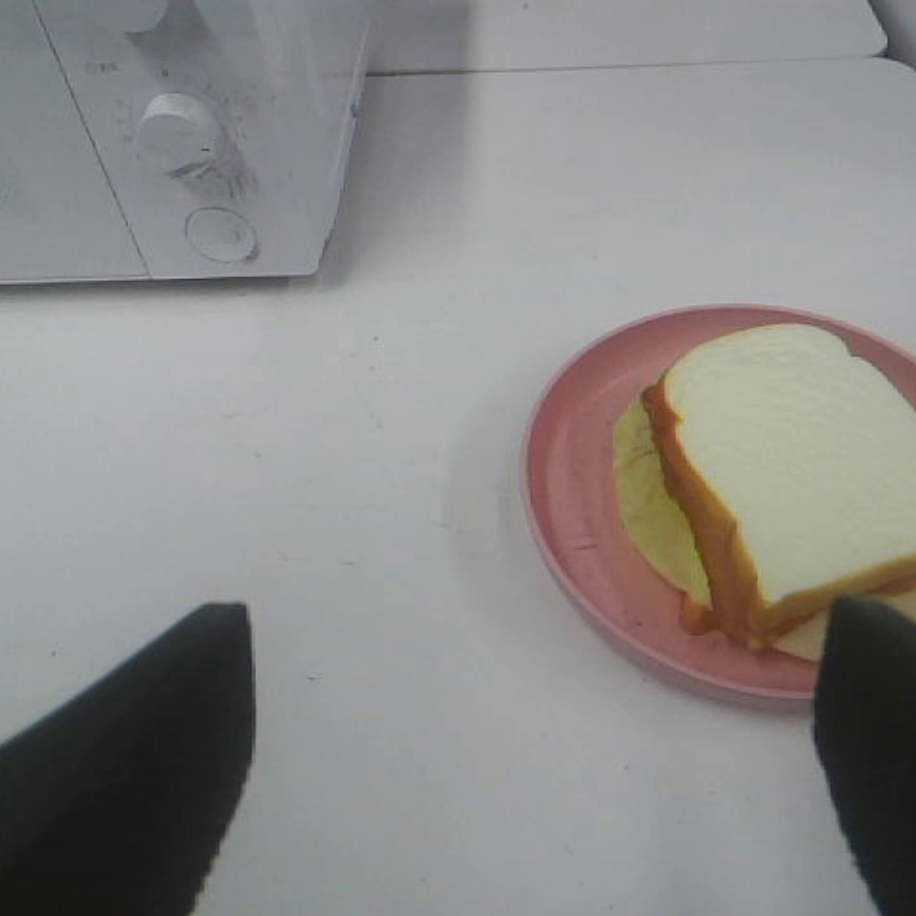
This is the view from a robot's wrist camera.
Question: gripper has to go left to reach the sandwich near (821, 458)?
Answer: no

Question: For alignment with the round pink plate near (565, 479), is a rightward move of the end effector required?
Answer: yes

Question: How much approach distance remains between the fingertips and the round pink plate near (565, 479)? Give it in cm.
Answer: 30.1 centimeters

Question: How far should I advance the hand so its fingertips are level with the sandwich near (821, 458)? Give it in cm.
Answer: 25.3 centimeters

